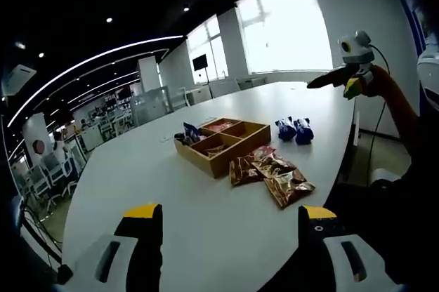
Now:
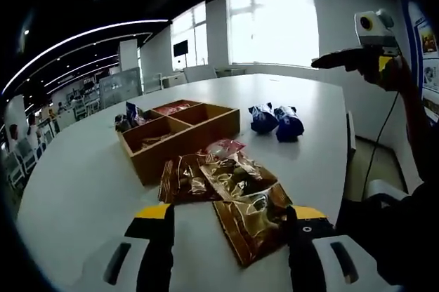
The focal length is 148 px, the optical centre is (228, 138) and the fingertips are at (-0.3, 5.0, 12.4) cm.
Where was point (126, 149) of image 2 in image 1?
[199, 156]
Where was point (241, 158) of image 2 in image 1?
[275, 156]
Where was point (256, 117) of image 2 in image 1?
[281, 129]
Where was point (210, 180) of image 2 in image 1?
[259, 169]
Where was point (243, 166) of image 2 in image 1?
[276, 160]
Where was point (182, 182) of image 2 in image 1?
[243, 172]
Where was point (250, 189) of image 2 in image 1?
[282, 171]
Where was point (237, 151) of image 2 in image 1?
[272, 153]
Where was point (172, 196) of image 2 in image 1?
[238, 180]
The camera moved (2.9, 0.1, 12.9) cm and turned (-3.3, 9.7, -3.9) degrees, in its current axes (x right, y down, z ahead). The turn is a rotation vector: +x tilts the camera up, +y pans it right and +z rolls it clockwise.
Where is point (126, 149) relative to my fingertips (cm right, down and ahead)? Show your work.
In image 1: (199, 156)
Lens distortion: too large to triangulate
Depth ≈ 16.6 cm
Right of the camera ≈ -13.9 cm
Down from the camera ≈ 1.6 cm
Offset = (right, down, depth) - fingertips = (-13.9, 1.6, 16.6) - (-0.3, 5.0, 12.4) = (-13.6, -3.4, 4.2) cm
If I closed now, would that point be between the fingertips? no
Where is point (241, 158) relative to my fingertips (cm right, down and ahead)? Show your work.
In image 1: (275, 156)
Lens distortion: small
With the camera's turn undone = (275, 156) rotated by (3.3, -9.7, 3.9) degrees = (247, 149)
Shift in y = 149 - 158 = -9 px, too small to triangulate
Depth ≈ 18.3 cm
Right of the camera ≈ 1.7 cm
Down from the camera ≈ 2.6 cm
Offset = (right, down, depth) - fingertips = (1.7, 2.6, 18.3) - (-0.3, 5.0, 12.4) = (2.0, -2.4, 5.9) cm
If I closed now, would that point be between the fingertips? no
